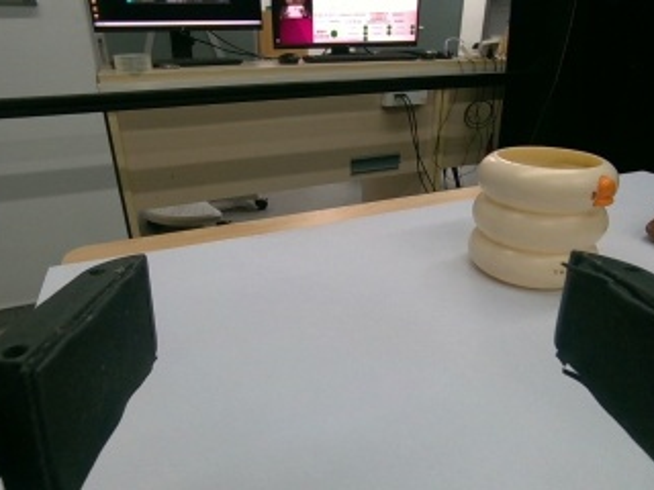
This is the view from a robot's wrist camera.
Q1. Which is nearer in depth, pixel (152, 74) or pixel (323, 197)?
A1. Pixel (152, 74) is nearer the lens.

Q2. Pixel (546, 237) — depth? Round it.
A2. About 0.3 m from the camera.

Q3. If I drew a straight line from pixel (323, 197) to pixel (630, 388), how long would it be? Round it.
A3. Approximately 2.4 m.

Q4. How far apart, point to point, are pixel (401, 129) and pixel (152, 74)? Round it.
A4. They're about 0.9 m apart.

